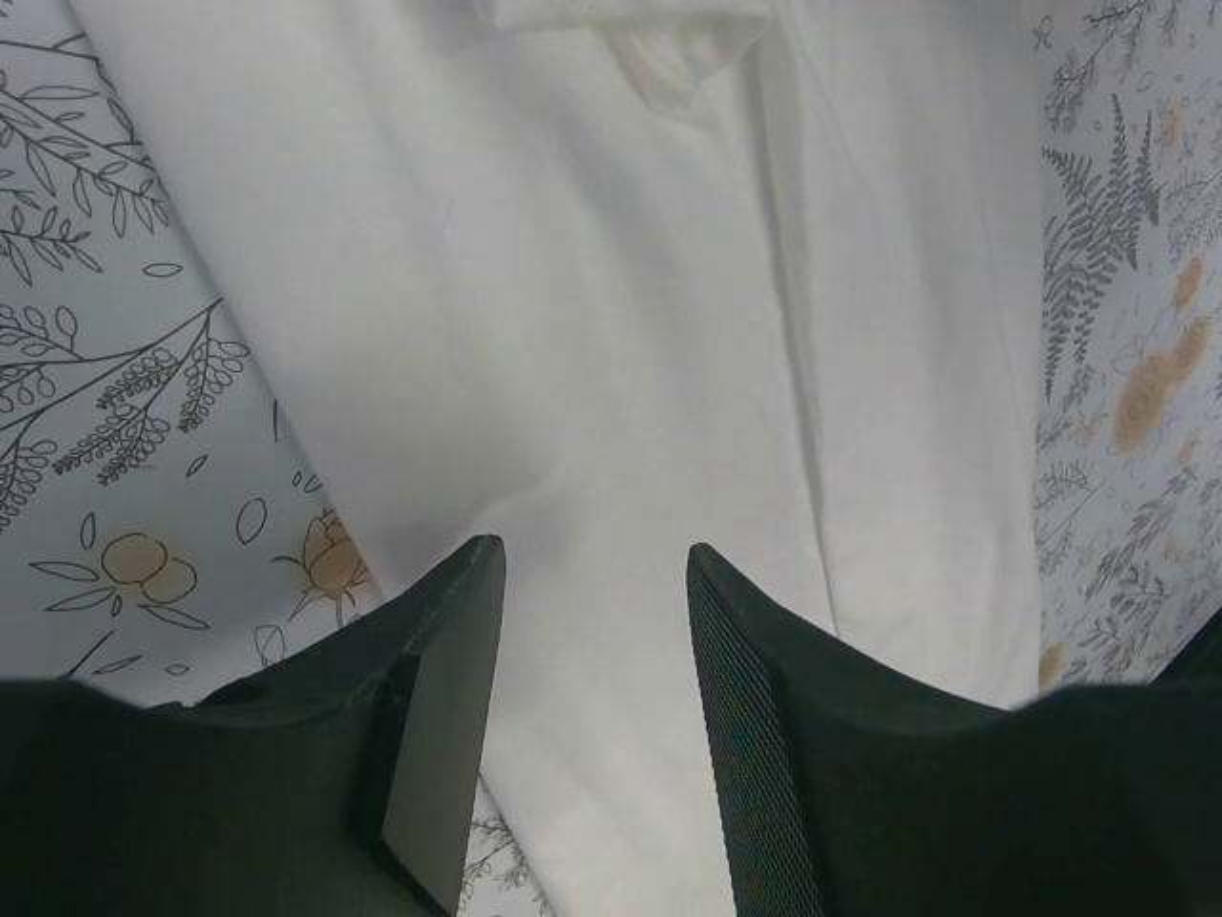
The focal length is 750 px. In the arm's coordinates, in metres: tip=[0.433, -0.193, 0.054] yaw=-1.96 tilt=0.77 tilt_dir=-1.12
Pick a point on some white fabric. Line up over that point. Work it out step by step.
White fabric: at (499, 276)
Spot straight below the gripper: (507, 498)
Gap right in the picture ≈ -0.001 m
Gap up in the picture ≈ 0.052 m
Picture right, in the arm's axes = (cos(yaw), sin(yaw)) = (cos(-1.96), sin(-1.96)) = (-0.379, -0.925)
Picture up, in the arm's axes = (-sin(yaw), cos(yaw)) = (0.925, -0.379)
Move = gap right × picture right + gap up × picture up = -0.001 × (-0.379, -0.925) + 0.052 × (0.925, -0.379) = (0.048, -0.019) m
New position = tip + move = (0.433, -0.193) + (0.048, -0.019) = (0.481, -0.212) m
Length of the move = √(0.048² + (-0.019)²) = 0.052 m
Lined up already (within 0.02 m)? 0.052 ≥ 0.02, so no
